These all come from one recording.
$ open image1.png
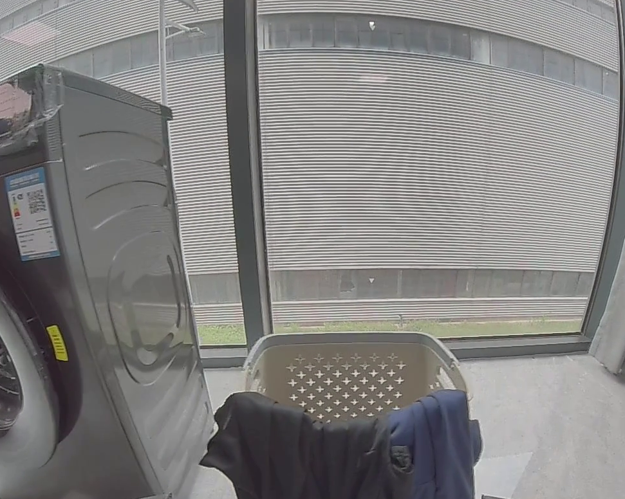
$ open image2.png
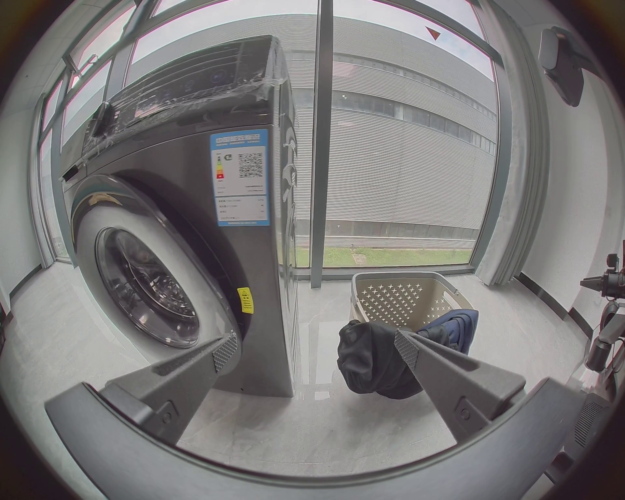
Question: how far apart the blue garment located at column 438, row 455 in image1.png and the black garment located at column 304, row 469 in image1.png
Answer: 19.6 centimetres.

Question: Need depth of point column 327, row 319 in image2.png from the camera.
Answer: 81.0 centimetres.

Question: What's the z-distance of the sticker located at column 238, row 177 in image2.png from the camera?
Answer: 17.1 centimetres.

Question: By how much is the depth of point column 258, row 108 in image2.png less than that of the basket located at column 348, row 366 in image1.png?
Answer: 54.2 centimetres.

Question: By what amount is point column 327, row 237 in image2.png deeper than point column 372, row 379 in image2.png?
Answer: 72.4 centimetres.

